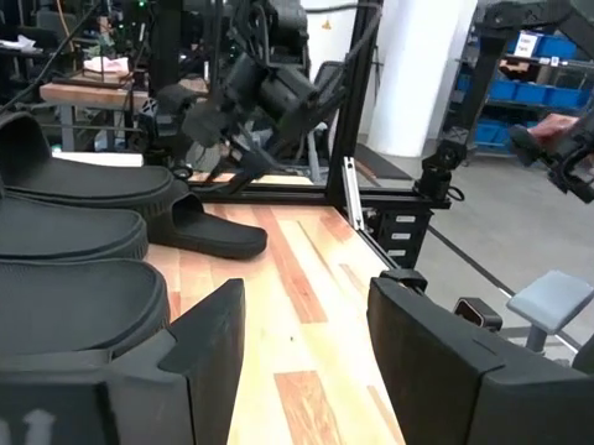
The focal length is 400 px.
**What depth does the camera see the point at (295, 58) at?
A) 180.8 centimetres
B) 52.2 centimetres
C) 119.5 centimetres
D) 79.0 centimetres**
B)

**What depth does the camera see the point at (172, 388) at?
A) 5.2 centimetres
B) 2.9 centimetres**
A)

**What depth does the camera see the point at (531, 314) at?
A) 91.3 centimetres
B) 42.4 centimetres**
A)

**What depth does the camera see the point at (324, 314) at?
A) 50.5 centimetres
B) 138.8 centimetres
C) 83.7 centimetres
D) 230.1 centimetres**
A)

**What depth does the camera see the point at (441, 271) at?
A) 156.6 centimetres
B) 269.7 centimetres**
B)

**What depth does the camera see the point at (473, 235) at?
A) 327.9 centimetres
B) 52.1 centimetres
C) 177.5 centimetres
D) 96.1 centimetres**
A)

